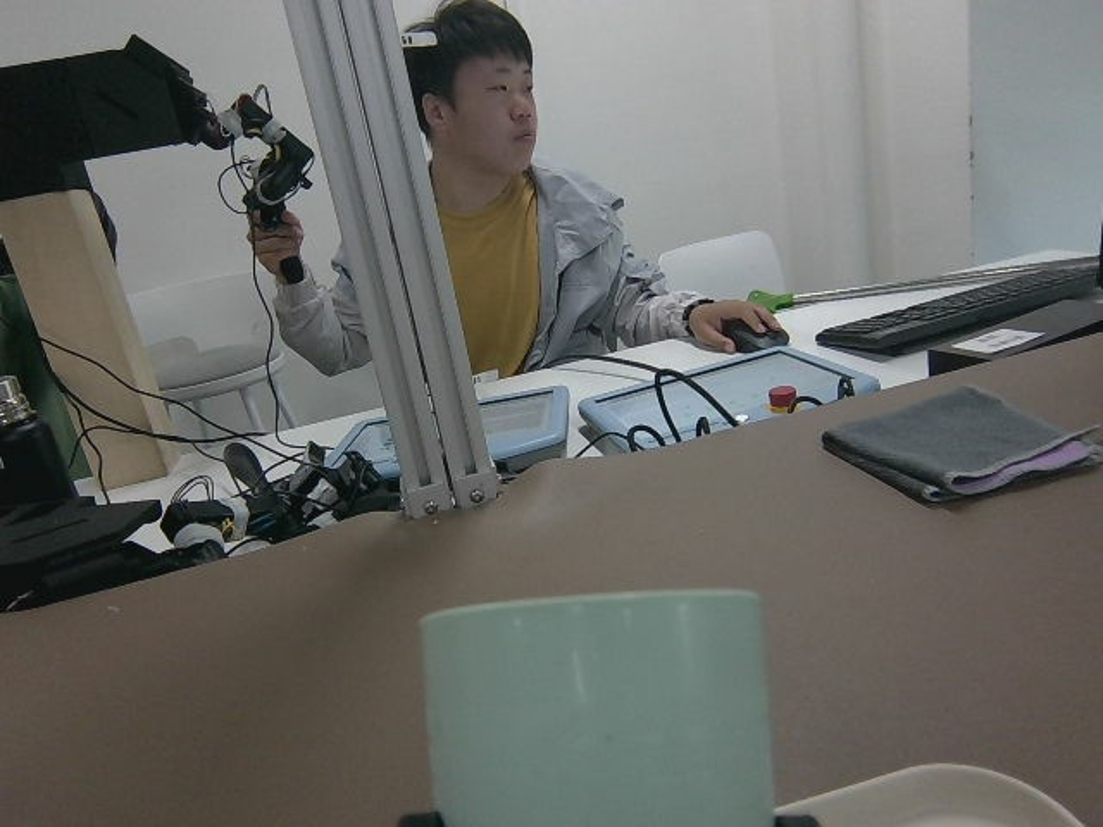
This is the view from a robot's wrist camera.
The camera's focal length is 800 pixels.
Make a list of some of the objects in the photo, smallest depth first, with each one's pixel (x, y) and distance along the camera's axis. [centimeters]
- gray cloth: [959, 441], 51.2 cm
- red button: [781, 397], 83.9 cm
- black box: [1060, 321], 86.2 cm
- black keyboard: [916, 326], 106.9 cm
- white chair: [733, 266], 203.9 cm

